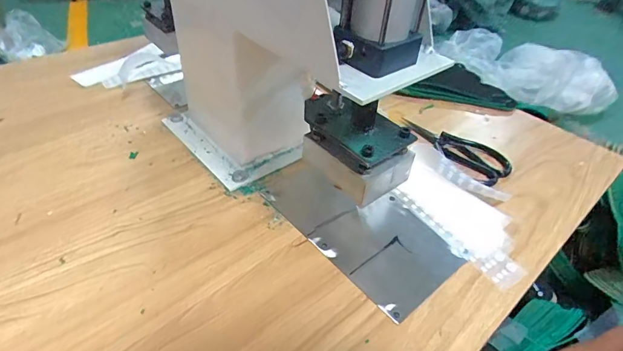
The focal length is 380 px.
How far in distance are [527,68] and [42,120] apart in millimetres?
2114

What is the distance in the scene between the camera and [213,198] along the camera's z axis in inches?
19.69

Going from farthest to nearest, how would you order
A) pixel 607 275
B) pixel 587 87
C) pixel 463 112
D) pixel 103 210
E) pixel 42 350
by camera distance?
pixel 587 87 → pixel 607 275 → pixel 463 112 → pixel 103 210 → pixel 42 350

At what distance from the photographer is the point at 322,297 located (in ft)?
1.33

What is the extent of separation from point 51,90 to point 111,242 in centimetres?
38.0

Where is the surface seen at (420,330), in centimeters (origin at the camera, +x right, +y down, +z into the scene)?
(10.9, 15.6, 38.4)

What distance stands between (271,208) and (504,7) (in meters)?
2.64

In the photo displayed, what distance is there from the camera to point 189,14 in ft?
1.59

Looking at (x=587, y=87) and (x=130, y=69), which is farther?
(x=587, y=87)

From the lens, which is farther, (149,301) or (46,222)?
(46,222)

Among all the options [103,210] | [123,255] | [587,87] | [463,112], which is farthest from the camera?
[587,87]

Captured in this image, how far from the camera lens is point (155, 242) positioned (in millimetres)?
440

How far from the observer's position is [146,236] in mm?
446

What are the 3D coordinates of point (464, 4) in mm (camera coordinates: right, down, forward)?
(812, -908, 2029)

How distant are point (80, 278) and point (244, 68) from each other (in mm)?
289

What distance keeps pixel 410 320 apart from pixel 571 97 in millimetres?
1960

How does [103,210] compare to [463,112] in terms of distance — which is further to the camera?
[463,112]

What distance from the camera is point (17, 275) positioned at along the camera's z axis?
15.70 inches

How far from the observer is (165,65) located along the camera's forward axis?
0.72 m

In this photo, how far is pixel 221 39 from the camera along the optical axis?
18.75 inches

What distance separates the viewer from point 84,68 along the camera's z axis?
70.9 centimetres

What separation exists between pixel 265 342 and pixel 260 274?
0.252ft

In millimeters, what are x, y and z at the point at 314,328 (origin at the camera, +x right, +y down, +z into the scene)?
(3, 152, 381)
